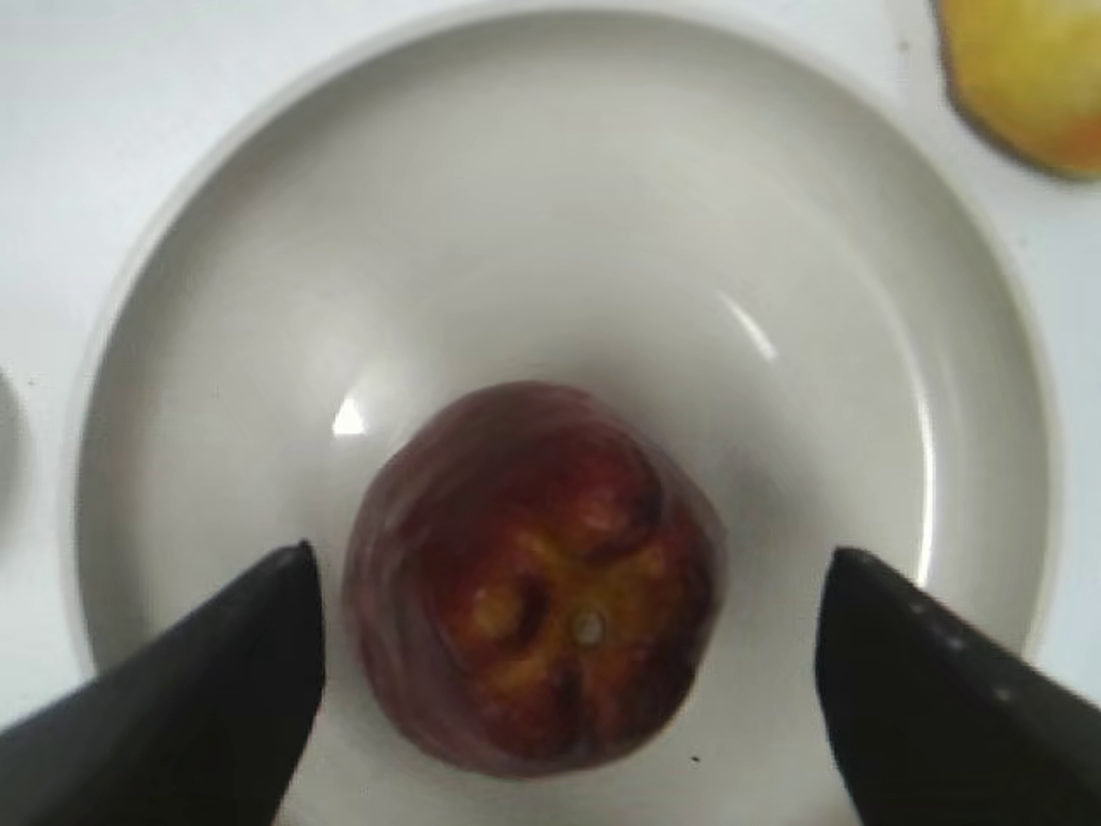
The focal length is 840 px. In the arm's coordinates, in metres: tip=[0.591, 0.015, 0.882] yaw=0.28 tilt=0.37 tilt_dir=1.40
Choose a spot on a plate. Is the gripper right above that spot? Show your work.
Plate: pixel (859, 274)
Going straight down, the gripper lands at: (504, 512)
Gap right in the picture: about 0.090 m
Gap up in the picture: about 0.060 m
Picture right, in the arm's axes = (cos(yaw), sin(yaw)) = (cos(0.28), sin(0.28)) = (0.961, 0.276)
Picture up, in the arm's axes = (-sin(yaw), cos(yaw)) = (-0.276, 0.961)
Move = gap right * picture right + gap up * picture up = 0.090 * (0.961, 0.276) + 0.060 * (-0.276, 0.961) = (0.070, 0.082) m
New position = tip + move = (0.591, 0.015) + (0.070, 0.082) = (0.661, 0.097) m
Distance to move = sqrt(0.070^2 + 0.082^2) = 0.108 m
Lined up (within 0.02 m)? 0.108 >= 0.02, so no
